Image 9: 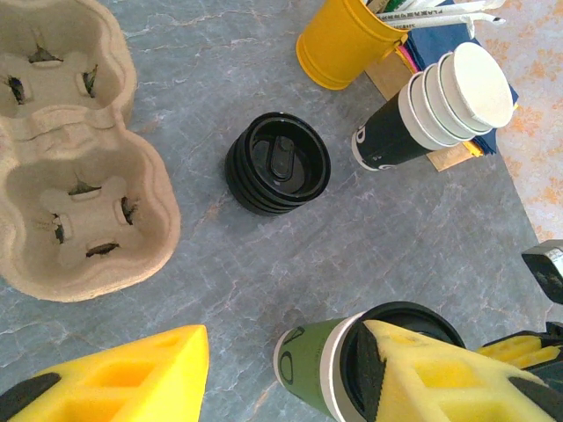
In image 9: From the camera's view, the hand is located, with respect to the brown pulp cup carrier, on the right.
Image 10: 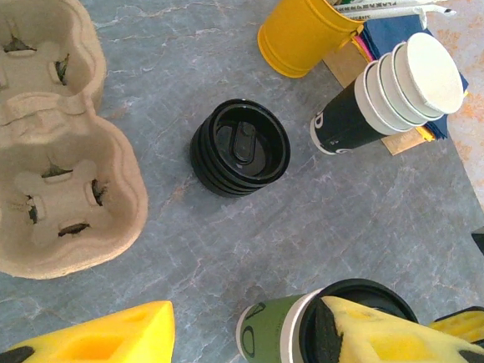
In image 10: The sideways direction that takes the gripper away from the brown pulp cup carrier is right.
